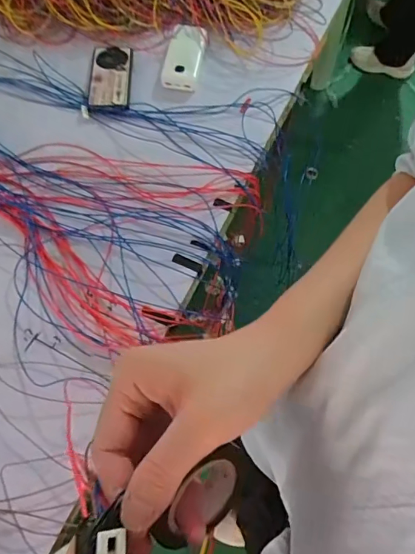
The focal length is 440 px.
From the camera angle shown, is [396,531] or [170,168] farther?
[170,168]

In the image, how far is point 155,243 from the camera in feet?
2.28

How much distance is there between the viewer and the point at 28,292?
0.66m

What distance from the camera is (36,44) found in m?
0.85

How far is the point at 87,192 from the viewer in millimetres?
728

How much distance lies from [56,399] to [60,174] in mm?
370

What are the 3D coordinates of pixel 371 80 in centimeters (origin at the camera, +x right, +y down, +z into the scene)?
(64.7, -77.3, 172.8)

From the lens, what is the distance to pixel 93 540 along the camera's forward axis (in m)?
0.19

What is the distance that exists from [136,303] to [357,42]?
68.60 inches

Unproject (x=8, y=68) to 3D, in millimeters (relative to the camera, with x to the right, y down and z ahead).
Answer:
(-372, -388, 835)

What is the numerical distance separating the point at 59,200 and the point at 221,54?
1.390ft

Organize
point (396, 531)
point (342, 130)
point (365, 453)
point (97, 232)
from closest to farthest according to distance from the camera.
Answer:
point (396, 531)
point (365, 453)
point (97, 232)
point (342, 130)

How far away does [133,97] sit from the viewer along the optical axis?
808 millimetres

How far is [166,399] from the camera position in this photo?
0.22 meters

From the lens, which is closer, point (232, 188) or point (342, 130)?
point (232, 188)

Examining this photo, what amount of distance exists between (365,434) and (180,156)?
61.7cm

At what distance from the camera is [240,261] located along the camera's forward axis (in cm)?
103.2

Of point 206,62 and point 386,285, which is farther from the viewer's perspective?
point 206,62

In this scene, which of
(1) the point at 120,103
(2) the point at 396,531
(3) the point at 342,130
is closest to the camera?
(2) the point at 396,531

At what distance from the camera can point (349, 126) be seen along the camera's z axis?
1768 mm

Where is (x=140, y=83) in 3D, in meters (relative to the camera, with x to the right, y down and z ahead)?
(-0.122, -0.356, 0.817)

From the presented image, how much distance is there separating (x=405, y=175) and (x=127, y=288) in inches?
17.10

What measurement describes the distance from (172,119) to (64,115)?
0.637 ft
